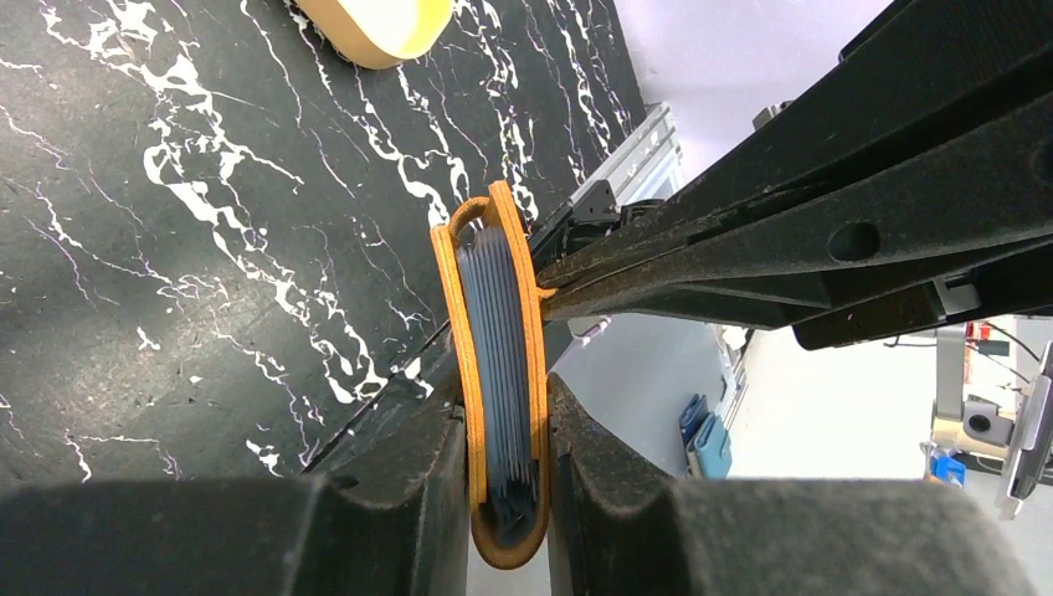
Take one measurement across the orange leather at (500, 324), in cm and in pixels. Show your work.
Physical size ≈ 7.3 cm
Edge pixels: (483, 197), (533, 555)
Apparent size = √((533 − 483)² + (555 − 197)²) = 361 px
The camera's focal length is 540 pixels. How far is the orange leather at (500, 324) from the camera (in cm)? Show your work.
Depth = focal length × physical size / apparent size = 540 × 7.3 / 361 = 10.9 cm
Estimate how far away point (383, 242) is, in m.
0.41
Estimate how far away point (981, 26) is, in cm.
9.2
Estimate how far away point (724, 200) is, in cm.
12.5
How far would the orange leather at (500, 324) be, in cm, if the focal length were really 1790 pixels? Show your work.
Depth = focal length × physical size / apparent size = 1790 × 7.3 / 361 = 36.2 cm
